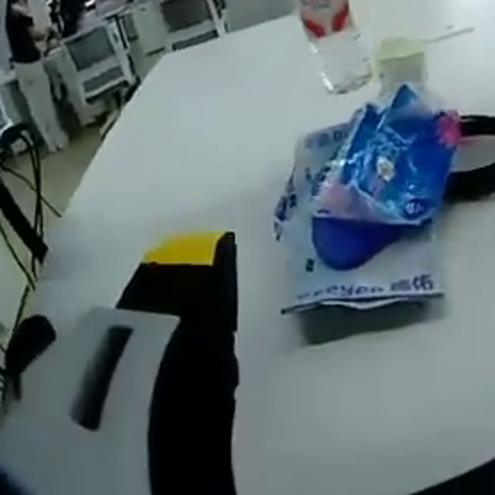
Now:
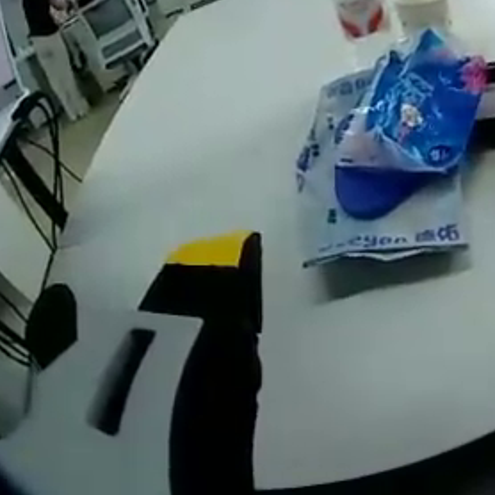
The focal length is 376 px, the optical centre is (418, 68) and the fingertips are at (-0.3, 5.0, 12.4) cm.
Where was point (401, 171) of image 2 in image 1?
[377, 224]
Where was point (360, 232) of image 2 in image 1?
[337, 281]
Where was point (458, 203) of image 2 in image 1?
[433, 254]
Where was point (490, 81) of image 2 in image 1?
[464, 134]
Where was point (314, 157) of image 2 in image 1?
[291, 207]
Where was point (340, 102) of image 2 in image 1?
[318, 153]
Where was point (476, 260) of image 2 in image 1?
[452, 309]
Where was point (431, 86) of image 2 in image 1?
[406, 140]
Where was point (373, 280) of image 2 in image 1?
[350, 328]
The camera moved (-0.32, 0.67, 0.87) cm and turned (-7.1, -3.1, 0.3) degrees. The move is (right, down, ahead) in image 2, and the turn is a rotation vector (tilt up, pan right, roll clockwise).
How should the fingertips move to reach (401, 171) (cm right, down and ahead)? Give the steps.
Same point in image 1: (377, 224)
Lens distortion: too large to triangulate
Depth: about 26.7 cm
Right of the camera: about -1.2 cm
Down from the camera: about 7.5 cm
From the fingertips = (right, down, depth) - fingertips = (-1.2, 7.5, 26.7) - (-0.3, 5.0, 12.4) = (-0.9, 2.5, 14.3) cm
Would the fingertips close on that exact spot? no
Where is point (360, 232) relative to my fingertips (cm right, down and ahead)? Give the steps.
Same point in image 1: (337, 281)
Lens distortion: too large to triangulate
Depth: about 23.3 cm
Right of the camera: about -3.9 cm
Down from the camera: about 10.9 cm
From the fingertips = (right, down, depth) - fingertips = (-3.9, 10.9, 23.3) - (-0.3, 5.0, 12.4) = (-3.6, 5.9, 10.9) cm
Would the fingertips close on that exact spot? no
